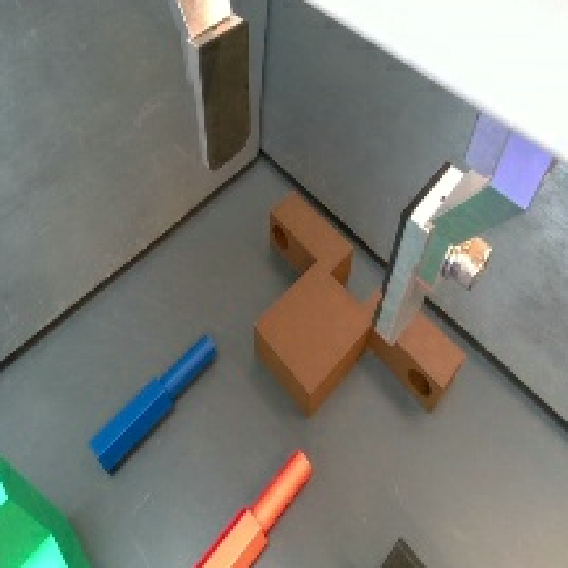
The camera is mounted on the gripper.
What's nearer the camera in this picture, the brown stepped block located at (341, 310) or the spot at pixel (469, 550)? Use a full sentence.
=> In the depth comparison of the brown stepped block located at (341, 310) and the spot at pixel (469, 550), the closer one is the spot at pixel (469, 550).
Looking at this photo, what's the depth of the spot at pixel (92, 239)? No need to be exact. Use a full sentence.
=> The estimated depth of the spot at pixel (92, 239) from the camera is 34 cm.
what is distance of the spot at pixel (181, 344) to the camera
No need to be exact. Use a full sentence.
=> The spot at pixel (181, 344) is at a depth of 33 cm.
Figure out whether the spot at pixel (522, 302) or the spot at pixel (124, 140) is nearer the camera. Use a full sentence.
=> Between the spot at pixel (124, 140) and the spot at pixel (522, 302), the lens is nearest to the spot at pixel (522, 302).
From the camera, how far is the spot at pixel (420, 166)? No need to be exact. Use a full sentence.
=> Along the camera's viewing axis, the spot at pixel (420, 166) is 31 cm out.
